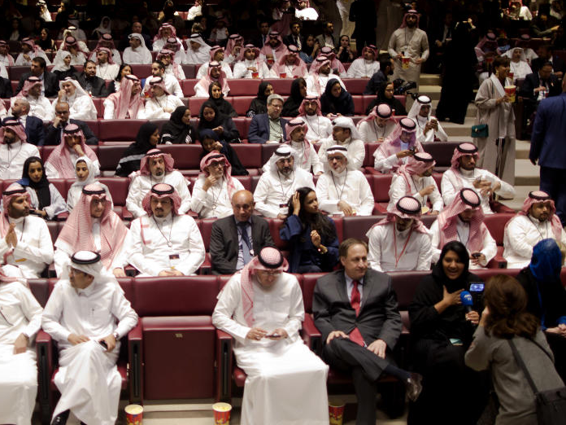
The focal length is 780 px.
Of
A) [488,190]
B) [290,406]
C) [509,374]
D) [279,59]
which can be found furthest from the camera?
[279,59]

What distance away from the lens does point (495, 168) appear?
8592mm

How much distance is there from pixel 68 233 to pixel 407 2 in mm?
9609

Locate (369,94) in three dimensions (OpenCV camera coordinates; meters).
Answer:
(1.04, -1.44, 9.65)

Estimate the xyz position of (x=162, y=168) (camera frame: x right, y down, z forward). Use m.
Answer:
(-1.02, -0.37, 6.48)

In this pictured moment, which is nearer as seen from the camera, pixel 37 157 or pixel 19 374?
pixel 19 374

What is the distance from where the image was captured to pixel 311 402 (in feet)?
15.0

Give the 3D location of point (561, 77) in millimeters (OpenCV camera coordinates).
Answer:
(3192, -1562, 9386)

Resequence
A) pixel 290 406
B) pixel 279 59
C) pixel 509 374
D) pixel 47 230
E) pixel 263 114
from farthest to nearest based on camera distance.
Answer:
pixel 279 59, pixel 263 114, pixel 47 230, pixel 290 406, pixel 509 374

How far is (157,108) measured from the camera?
29.1 ft

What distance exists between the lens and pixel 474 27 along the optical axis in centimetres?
1226

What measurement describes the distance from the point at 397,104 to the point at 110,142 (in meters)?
3.31

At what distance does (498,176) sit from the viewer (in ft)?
28.4

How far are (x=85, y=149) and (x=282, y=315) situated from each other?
10.2ft

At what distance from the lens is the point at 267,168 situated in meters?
6.91

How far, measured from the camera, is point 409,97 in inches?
421

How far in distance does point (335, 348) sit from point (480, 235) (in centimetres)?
196

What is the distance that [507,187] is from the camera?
7119 millimetres

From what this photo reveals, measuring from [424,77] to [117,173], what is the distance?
21.4 ft

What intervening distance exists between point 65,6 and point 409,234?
9853mm

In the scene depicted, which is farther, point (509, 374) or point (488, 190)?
point (488, 190)

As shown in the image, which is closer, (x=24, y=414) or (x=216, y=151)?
(x=24, y=414)

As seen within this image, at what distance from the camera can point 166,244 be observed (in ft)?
18.7
